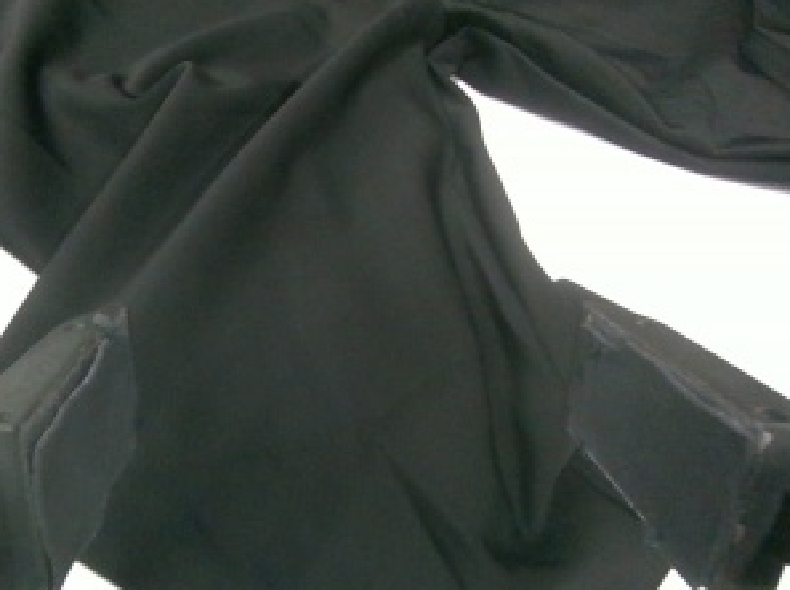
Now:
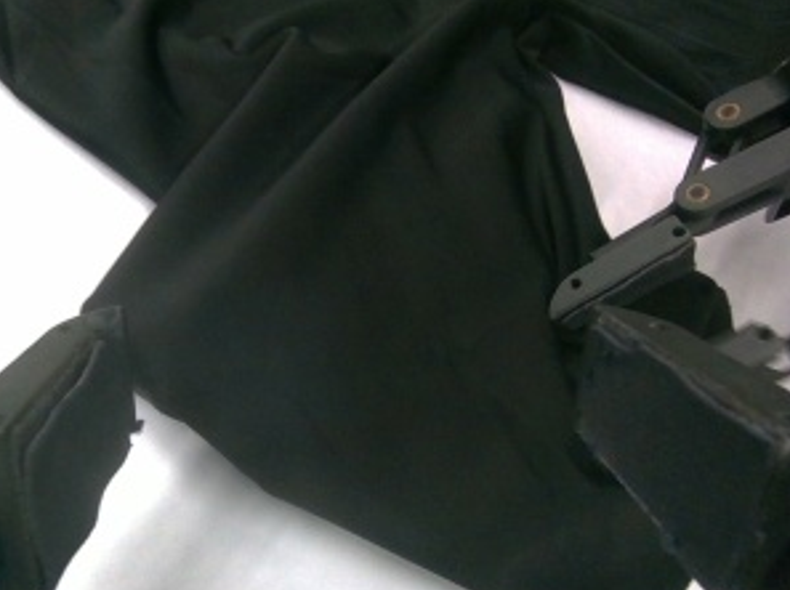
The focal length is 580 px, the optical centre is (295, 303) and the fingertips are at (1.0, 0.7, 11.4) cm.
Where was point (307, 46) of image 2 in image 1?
[204, 80]
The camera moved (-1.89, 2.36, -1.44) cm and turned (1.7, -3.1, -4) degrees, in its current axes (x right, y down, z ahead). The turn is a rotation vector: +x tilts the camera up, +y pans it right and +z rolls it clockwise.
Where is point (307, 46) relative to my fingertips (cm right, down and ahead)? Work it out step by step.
In image 1: (204, 80)
Lens distortion: small
Without the rotation = (204, 80) rotated by (-1.7, 3.1, 4) degrees = (252, 96)
Shift in x = 252 − 307 = -55 px
Pixels from centre = 252 − 295 = -43 px
Depth = (focal length × move right − pixels from centre × move ahead) ÷ shift = (580 × (-1.89) − (-43) × (-1.44)) ÷ (-55) = (-1096.2 − 61.92) ÷ (-55) = -1158.12 ÷ (-55) = 21.1 cm
Right of the camera = (x − centre x) × depth ÷ focal length = (307 − 295) × 21.1 ÷ 580 = 0.4 cm
Down from the camera = (y − centre y) × depth ÷ focal length = (46 − 303) × 21.1 ÷ 580 = -9.3 cm
Offset = (right, down, depth) − fingertips = (0.4, -9.3, 21.1) − (1.0, 0.7, 11.4) = (-0.6, -10.0, 9.7) cm
Would the fingertips close on that exact spot? no
